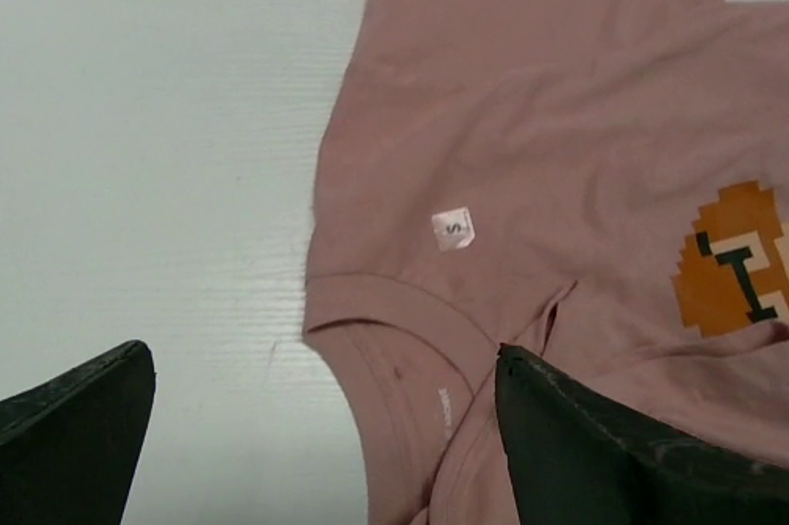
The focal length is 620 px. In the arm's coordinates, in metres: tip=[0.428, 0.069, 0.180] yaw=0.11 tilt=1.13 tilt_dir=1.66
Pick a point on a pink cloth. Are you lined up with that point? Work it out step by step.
Pink cloth: at (643, 137)
Going straight down, the gripper lands at: (319, 400)
Offset right in the picture ≈ 0.176 m
Offset up in the picture ≈ 0.142 m
Picture right, in the arm's axes = (cos(yaw), sin(yaw)) = (cos(0.11), sin(0.11)) = (0.994, 0.110)
Picture up, in the arm's axes = (-sin(yaw), cos(yaw)) = (-0.110, 0.994)
Move = offset right × picture right + offset up × picture up = 0.176 × (0.994, 0.110) + 0.142 × (-0.110, 0.994) = (0.159, 0.161) m
New position = tip + move = (0.428, 0.069) + (0.159, 0.161) = (0.587, 0.230) m
Length of the move = √(0.159² + 0.161²) = 0.226 m
Lined up (within 0.02 m)? 0.226 ≥ 0.02, so no
